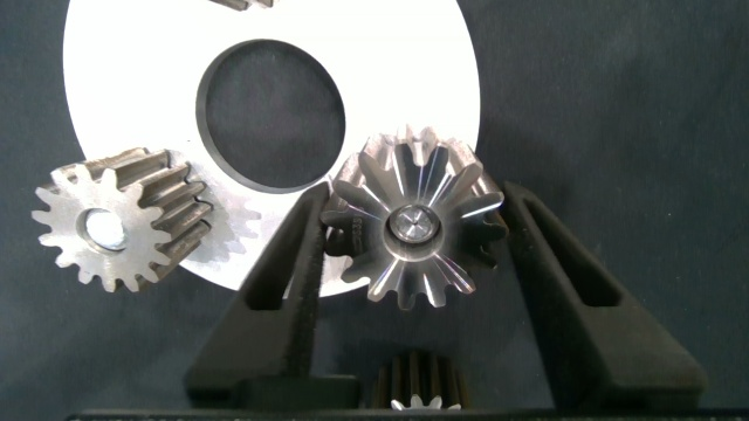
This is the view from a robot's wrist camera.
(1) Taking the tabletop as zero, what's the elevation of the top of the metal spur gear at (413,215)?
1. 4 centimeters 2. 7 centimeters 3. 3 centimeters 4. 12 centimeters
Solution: 1. 4 centimeters
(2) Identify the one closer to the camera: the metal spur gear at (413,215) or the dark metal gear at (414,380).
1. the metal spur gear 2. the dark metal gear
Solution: 1. the metal spur gear
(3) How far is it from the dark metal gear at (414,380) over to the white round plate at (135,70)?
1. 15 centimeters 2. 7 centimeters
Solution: 1. 15 centimeters
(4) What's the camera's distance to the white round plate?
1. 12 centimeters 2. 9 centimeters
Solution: 1. 12 centimeters
